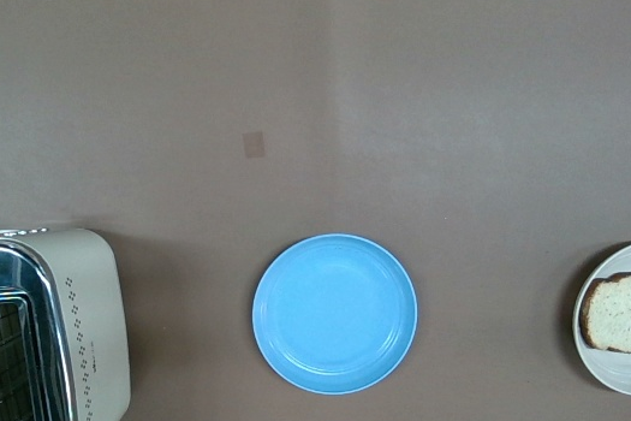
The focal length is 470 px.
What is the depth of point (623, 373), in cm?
58.0
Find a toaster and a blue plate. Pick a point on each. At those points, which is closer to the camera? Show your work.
Toaster: at (31, 295), depth ~ 39.3 cm
Blue plate: at (335, 303), depth ~ 57.4 cm
Compare the depths: 39.3 < 57.4
Closer: toaster
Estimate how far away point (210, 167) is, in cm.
55.8
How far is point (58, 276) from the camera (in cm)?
41.0
